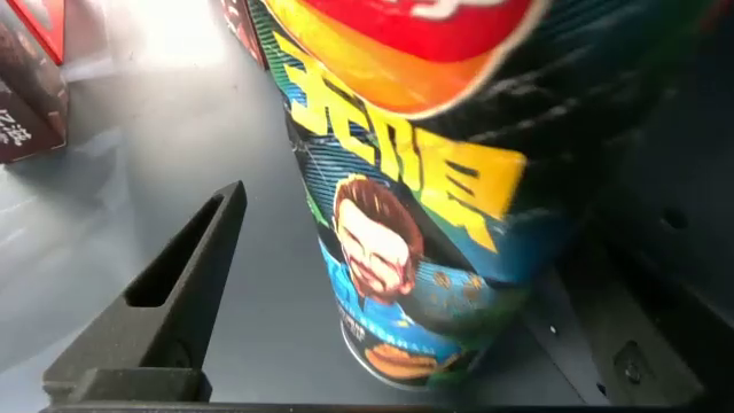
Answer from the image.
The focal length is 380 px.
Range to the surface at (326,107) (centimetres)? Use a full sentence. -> From the look of it, the surface at (326,107) is 6.6 centimetres from the camera.
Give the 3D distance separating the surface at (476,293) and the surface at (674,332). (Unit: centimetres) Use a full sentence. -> The distance of the surface at (476,293) from the surface at (674,332) is about 3.6 centimetres.
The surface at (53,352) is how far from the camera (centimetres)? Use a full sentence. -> Seen from the camera, the surface at (53,352) lies at a depth of 19.0 centimetres.
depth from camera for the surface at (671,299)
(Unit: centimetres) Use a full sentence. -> The camera is separated from the surface at (671,299) by 7.6 centimetres.
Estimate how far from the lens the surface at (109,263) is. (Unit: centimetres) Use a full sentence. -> From the look of it, the surface at (109,263) is 22.2 centimetres from the camera.
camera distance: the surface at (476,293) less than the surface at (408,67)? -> Nope
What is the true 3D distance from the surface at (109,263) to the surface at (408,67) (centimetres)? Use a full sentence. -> The distance of the surface at (109,263) from the surface at (408,67) is about 24.0 centimetres.
